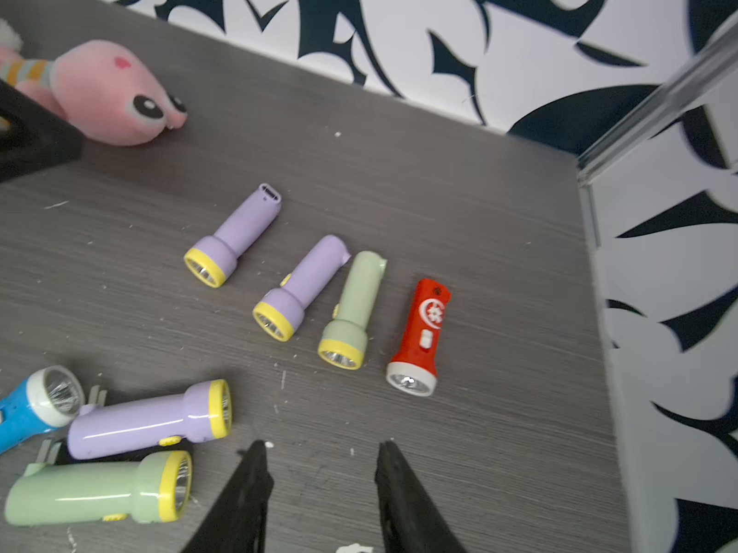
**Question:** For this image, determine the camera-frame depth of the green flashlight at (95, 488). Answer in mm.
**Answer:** Maybe 205 mm.

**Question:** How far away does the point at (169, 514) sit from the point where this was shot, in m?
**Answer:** The camera is 0.208 m from the point at (169, 514).

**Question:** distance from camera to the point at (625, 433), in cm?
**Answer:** 39.2 cm from the camera.

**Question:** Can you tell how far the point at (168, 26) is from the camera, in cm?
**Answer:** Roughly 45.5 cm.

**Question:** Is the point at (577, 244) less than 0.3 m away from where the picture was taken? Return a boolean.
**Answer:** false

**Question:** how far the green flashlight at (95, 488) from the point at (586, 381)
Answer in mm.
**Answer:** Roughly 491 mm.

